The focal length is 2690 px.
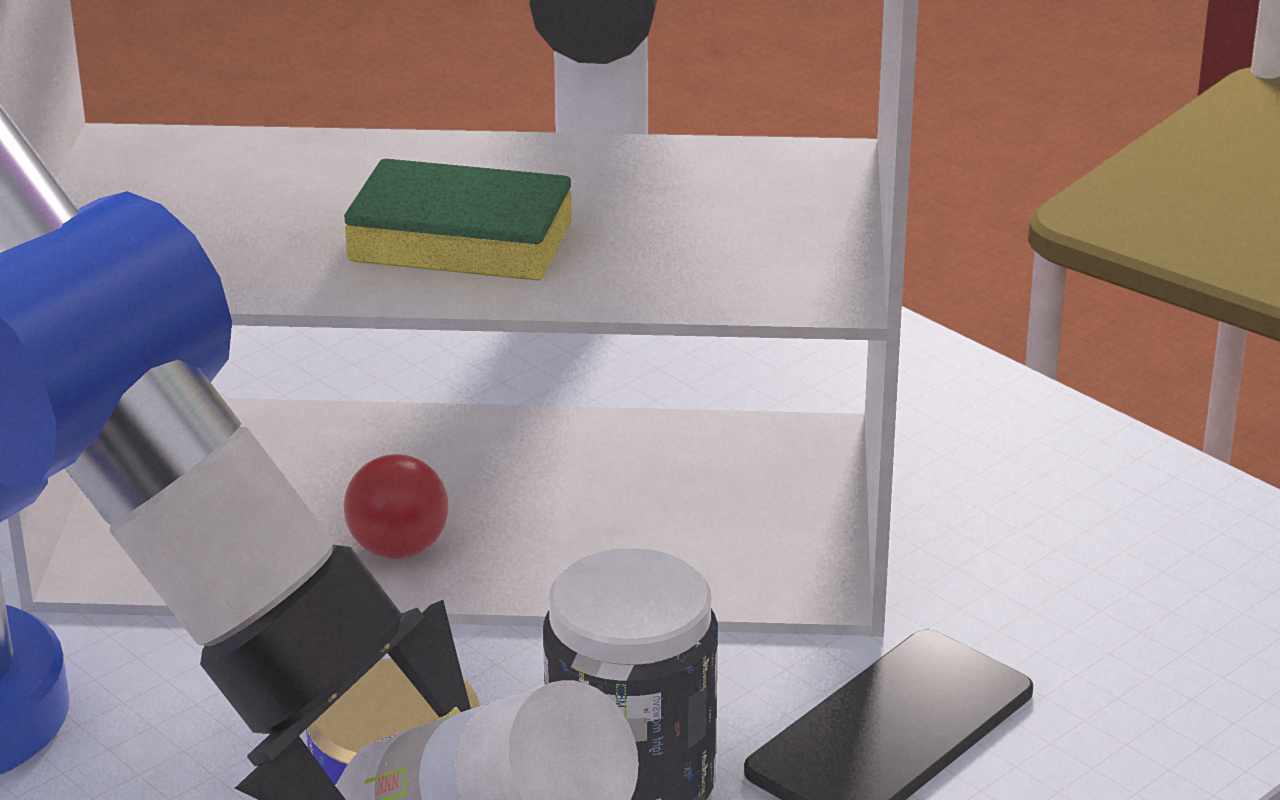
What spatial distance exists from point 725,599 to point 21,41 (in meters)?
0.468

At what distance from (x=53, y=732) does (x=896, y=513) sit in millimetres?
480

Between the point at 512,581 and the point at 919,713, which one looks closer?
the point at 919,713

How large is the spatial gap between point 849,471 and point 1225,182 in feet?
2.975

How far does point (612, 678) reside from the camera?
4.037 ft

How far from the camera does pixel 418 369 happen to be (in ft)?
5.406

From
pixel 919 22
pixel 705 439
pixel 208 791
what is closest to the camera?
pixel 208 791

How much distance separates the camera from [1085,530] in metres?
1.497

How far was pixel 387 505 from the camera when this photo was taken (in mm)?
1429

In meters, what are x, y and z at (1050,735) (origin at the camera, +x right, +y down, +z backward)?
(0.205, 0.168, -1.344)

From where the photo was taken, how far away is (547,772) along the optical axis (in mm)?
1036

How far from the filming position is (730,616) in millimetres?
1419

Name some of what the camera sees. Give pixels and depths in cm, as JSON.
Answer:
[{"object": "phone", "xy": [891, 724], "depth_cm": 133.9}, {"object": "jar", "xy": [643, 659], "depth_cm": 122.8}]

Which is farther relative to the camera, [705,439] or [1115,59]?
[1115,59]

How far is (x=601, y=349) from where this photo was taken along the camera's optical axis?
5.470 ft

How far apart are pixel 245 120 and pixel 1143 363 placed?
123.3 cm

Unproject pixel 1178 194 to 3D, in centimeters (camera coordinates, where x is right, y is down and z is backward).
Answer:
(46.1, -17.6, -230.6)

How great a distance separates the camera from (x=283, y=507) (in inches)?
43.13
